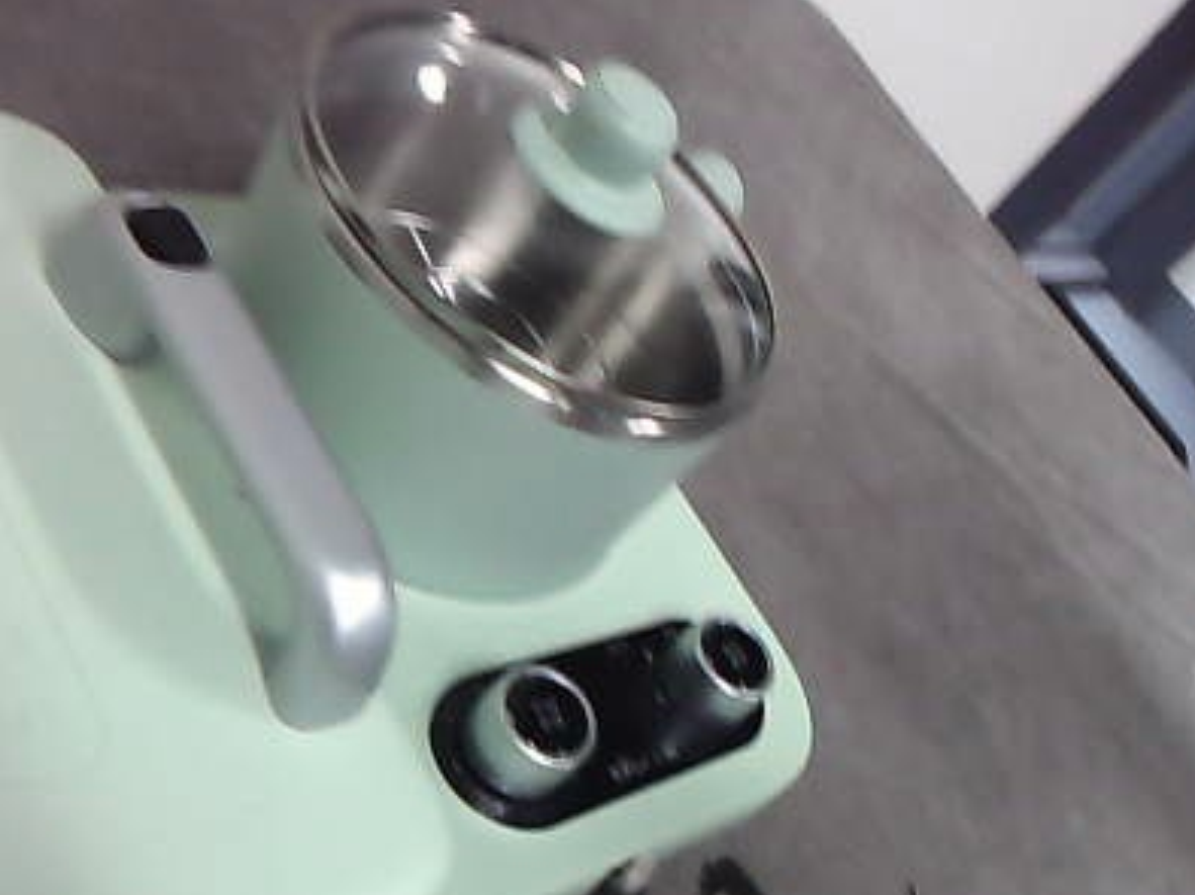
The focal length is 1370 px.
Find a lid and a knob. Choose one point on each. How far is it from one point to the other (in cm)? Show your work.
Lid: pixel (508, 189), depth ~ 38.3 cm
Knob: pixel (535, 729), depth ~ 37.3 cm
Offset across the image ~ 14.9 cm
Depth offset = 38.3 - 37.3 = 1.0 cm
Distance = sqrt(offset across the image**2 + depth offset**2) = sqrt(14.9**2 + 1.0**2) = 14.9 cm
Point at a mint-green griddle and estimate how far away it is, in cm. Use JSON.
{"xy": [22, 863], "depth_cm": 26.2}
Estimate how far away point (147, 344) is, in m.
0.333
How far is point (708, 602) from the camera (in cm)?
48.2
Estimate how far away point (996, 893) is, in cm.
56.9
